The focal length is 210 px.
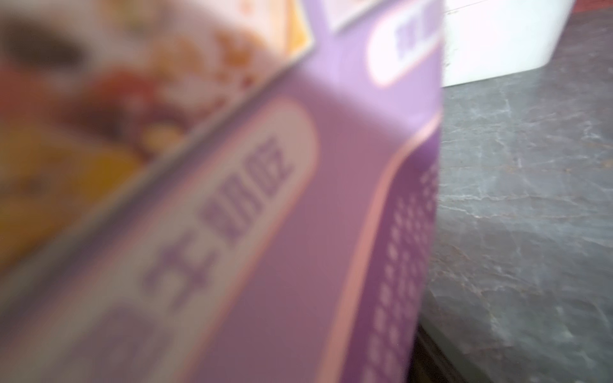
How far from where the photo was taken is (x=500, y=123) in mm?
204

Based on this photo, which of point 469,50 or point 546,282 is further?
point 469,50

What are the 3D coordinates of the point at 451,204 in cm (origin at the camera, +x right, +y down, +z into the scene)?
(11.4, 1.2, 16.4)

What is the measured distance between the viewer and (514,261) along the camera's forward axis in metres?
0.128

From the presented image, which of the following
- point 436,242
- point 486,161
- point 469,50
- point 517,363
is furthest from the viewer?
point 469,50

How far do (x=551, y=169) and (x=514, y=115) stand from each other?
0.072 metres

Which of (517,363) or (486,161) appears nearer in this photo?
(517,363)

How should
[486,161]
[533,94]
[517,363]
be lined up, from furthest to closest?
[533,94]
[486,161]
[517,363]

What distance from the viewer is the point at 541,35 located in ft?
0.731

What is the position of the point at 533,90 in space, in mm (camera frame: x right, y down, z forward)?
(239, -93, 221)

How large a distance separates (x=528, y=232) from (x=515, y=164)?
0.062 metres

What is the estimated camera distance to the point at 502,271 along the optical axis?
127 millimetres

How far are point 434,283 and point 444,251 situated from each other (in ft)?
0.076

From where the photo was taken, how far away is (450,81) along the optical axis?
0.266 meters

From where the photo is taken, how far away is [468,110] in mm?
229

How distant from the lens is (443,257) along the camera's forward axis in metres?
0.141

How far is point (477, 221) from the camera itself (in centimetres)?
15.0

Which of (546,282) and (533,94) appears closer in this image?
(546,282)

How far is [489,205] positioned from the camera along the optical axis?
0.508 feet

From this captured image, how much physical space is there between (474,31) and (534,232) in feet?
0.685

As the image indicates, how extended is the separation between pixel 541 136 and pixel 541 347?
0.162 meters

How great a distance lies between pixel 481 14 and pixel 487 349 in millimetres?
282

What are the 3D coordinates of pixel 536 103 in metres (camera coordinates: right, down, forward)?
(0.227, -0.075, 0.207)
